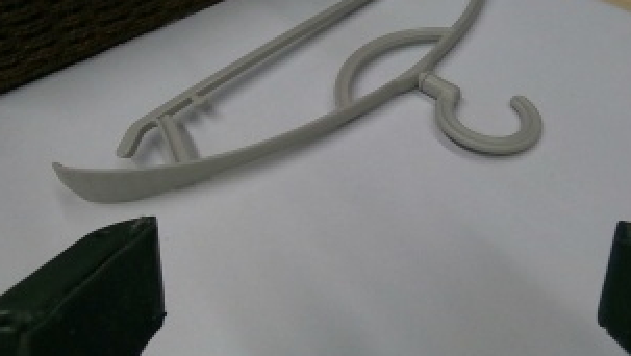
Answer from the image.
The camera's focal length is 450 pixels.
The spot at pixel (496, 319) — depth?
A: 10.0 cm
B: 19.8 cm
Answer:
B
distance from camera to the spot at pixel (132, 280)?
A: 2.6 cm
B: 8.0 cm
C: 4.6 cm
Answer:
B
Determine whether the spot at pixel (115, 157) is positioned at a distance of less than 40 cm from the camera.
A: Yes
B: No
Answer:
A
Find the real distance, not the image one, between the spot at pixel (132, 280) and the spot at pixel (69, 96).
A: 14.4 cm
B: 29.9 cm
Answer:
B
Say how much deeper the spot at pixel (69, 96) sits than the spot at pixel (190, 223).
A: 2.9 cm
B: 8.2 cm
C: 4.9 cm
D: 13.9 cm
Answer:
B
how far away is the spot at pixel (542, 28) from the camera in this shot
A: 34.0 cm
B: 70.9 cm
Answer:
A
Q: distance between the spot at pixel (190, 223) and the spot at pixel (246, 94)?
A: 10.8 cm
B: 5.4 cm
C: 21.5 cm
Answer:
A
